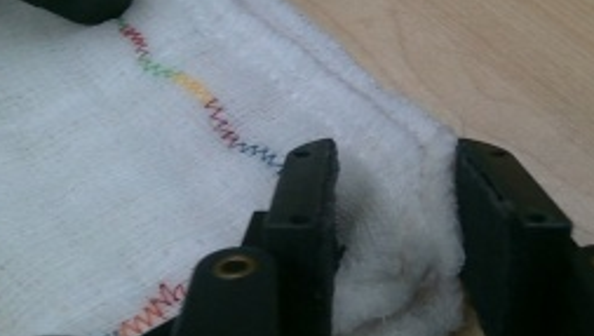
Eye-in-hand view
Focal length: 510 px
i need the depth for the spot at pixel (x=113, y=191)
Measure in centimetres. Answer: 9.8 centimetres
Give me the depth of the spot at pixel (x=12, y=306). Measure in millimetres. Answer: 91 millimetres
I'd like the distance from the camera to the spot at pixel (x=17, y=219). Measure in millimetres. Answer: 97 millimetres
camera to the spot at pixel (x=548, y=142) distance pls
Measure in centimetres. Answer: 11.4 centimetres
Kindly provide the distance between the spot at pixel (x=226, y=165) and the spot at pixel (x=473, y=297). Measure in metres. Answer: 0.050 metres
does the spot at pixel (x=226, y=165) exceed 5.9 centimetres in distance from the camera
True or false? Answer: true
